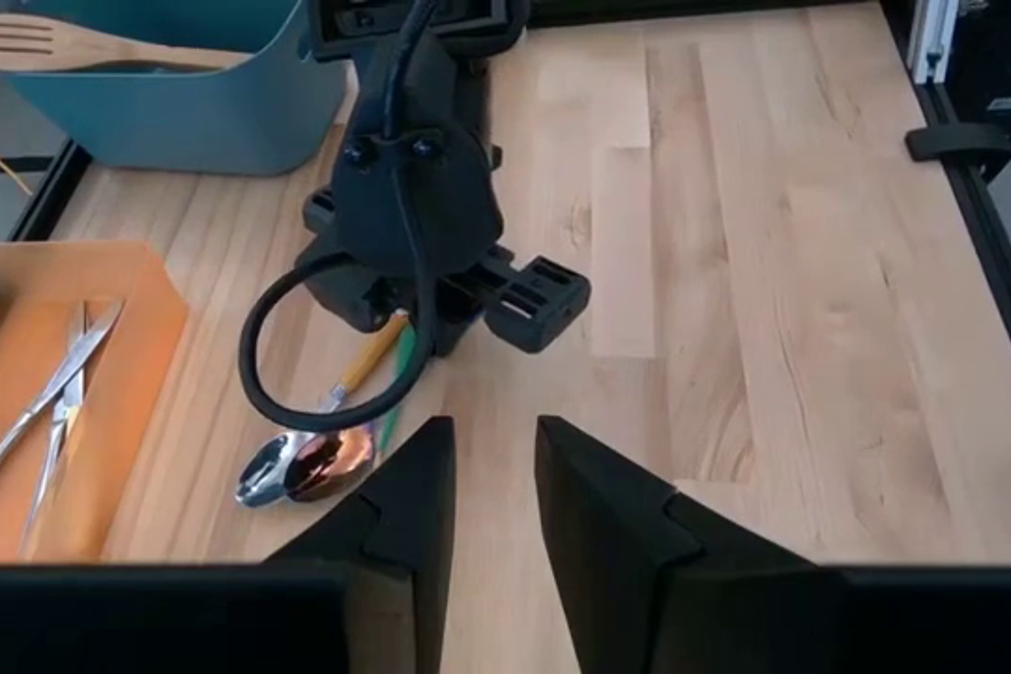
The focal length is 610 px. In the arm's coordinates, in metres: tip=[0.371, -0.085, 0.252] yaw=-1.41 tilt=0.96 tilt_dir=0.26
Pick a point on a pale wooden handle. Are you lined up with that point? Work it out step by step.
Pale wooden handle: at (354, 380)
Spot straight below the gripper: (533, 653)
Offset right in the picture ≈ -0.105 m
Offset up in the picture ≈ 0.168 m
Picture right, in the arm's axes = (cos(yaw), sin(yaw)) = (cos(-1.41), sin(-1.41)) = (0.160, -0.987)
Picture up, in the arm's axes = (-sin(yaw), cos(yaw)) = (0.987, 0.160)
Move = offset right · picture right + offset up · picture up = -0.105 · (0.160, -0.987) + 0.168 · (0.987, 0.160) = (0.149, 0.131) m
New position = tip + move = (0.371, -0.085) + (0.149, 0.131) = (0.520, 0.046) m
Length of the move = √(0.149² + 0.131²) = 0.198 m
Lined up (within 0.02 m)? 0.198 ≥ 0.02, so no
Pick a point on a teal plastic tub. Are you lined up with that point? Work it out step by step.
Teal plastic tub: at (238, 120)
Spot straight below the gripper: (533, 653)
Offset right in the picture ≈ -0.192 m
Offset up in the picture ≈ 0.364 m
Picture right, in the arm's axes = (cos(yaw), sin(yaw)) = (cos(-1.41), sin(-1.41)) = (0.160, -0.987)
Picture up, in the arm's axes = (-sin(yaw), cos(yaw)) = (0.987, 0.160)
Move = offset right · picture right + offset up · picture up = -0.192 · (0.160, -0.987) + 0.364 · (0.987, 0.160) = (0.329, 0.248) m
New position = tip + move = (0.371, -0.085) + (0.329, 0.248) = (0.700, 0.163) m
Length of the move = √(0.329² + 0.248²) = 0.412 m
Lined up (within 0.02 m)? 0.412 ≥ 0.02, so no
